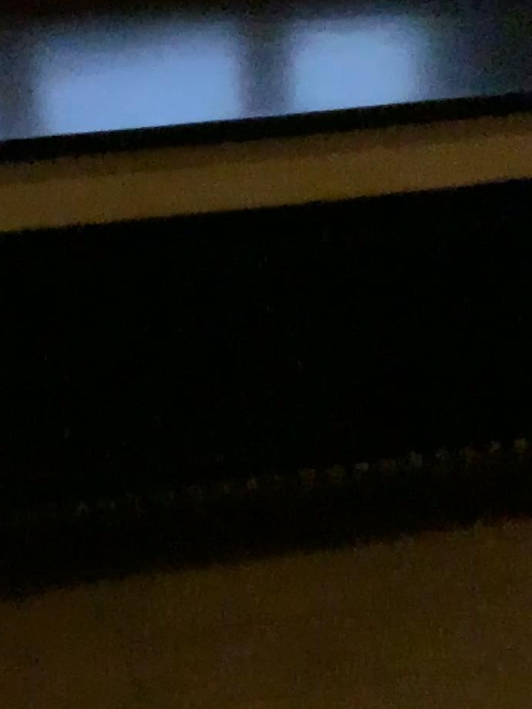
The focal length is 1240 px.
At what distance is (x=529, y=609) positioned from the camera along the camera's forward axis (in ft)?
7.10

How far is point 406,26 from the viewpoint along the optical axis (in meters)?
2.74

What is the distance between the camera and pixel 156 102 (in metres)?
2.08

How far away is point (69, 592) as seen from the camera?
2.28m

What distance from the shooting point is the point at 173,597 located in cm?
225

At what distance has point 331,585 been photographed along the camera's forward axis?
226 cm
